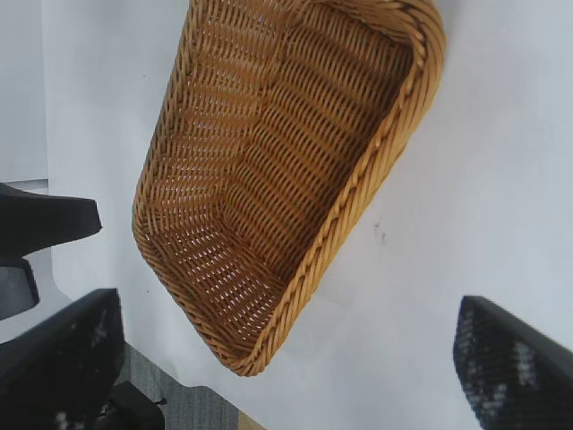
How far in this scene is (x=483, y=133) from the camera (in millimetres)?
289

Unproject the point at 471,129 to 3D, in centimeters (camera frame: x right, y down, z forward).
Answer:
(11.6, -4.8, 29.3)

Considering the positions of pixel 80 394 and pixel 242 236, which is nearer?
pixel 80 394

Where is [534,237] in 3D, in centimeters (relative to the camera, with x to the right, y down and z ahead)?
(14.6, 2.0, 27.6)

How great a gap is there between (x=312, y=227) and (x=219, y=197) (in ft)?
0.367

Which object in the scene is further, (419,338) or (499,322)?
(419,338)

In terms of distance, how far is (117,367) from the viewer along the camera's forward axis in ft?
0.388

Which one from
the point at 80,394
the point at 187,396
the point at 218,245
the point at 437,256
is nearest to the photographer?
the point at 80,394

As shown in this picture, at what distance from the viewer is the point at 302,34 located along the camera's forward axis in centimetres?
36.7

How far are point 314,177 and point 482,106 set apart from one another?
5.29 inches

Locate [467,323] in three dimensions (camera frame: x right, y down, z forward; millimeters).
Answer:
(44, 29, 114)

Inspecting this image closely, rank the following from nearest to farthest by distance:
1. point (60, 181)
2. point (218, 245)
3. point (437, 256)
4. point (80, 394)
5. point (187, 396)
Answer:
point (80, 394) < point (437, 256) < point (218, 245) < point (60, 181) < point (187, 396)

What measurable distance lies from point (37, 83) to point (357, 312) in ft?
1.864

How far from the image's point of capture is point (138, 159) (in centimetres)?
52.7

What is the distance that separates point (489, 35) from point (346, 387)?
10.86 inches

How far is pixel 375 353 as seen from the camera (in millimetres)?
351

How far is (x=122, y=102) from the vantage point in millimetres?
536

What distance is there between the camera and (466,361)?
4.54 inches

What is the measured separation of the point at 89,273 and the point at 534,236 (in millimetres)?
549

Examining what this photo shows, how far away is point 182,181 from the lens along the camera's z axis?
40.9cm

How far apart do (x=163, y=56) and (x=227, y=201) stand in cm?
17.3

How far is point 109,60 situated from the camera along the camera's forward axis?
54.5 centimetres
